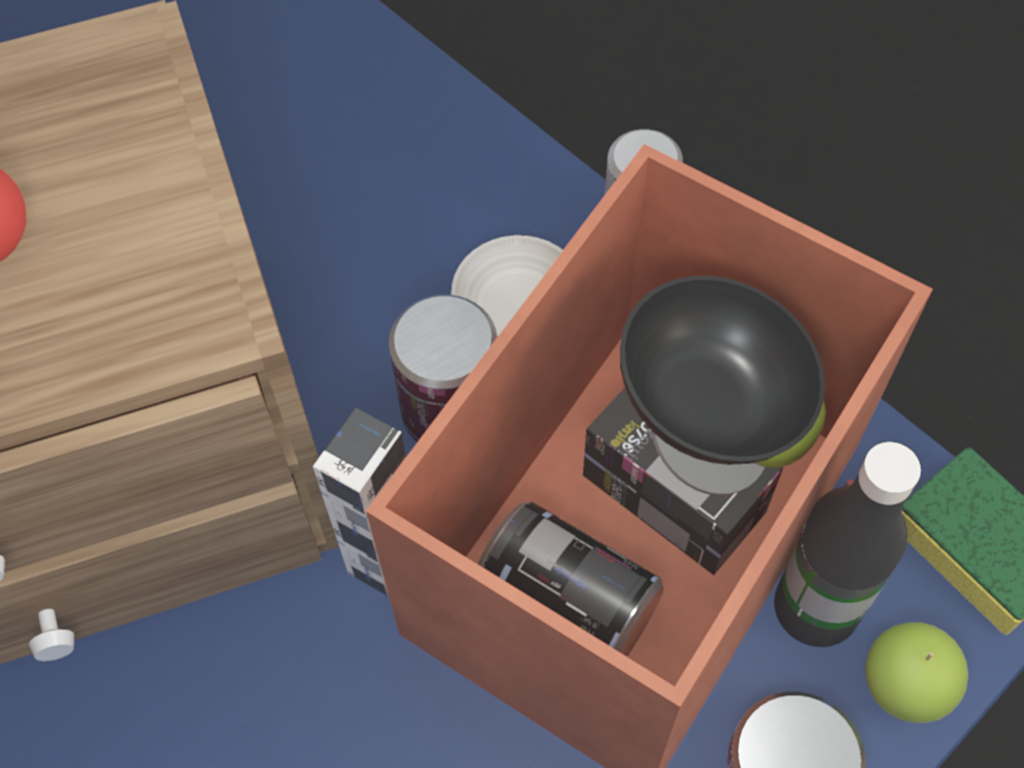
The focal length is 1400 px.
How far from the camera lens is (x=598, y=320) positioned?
98.5 cm

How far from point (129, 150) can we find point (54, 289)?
0.099 m

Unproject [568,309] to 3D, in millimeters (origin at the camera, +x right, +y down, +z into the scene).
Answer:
(36, -48, 902)

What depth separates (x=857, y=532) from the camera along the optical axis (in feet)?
2.679

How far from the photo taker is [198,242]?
2.581 ft

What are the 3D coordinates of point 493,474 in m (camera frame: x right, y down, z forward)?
(-0.012, 0.061, 0.945)

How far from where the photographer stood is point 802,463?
1.023 m

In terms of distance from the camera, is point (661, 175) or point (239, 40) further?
point (239, 40)

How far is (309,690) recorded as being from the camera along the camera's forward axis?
0.952 metres

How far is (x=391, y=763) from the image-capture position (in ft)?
3.047

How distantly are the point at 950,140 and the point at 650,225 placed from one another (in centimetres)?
121.6

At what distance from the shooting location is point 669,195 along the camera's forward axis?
35.66 inches

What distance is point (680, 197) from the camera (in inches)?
35.45

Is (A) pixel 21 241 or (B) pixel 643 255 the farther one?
(B) pixel 643 255

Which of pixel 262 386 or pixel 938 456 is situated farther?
pixel 938 456

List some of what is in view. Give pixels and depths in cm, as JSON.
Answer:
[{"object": "bottle", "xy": [847, 550], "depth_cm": 82.8}, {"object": "can", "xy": [573, 575], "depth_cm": 90.7}]

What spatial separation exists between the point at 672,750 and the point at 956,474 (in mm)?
284

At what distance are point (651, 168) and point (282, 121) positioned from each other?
0.410m
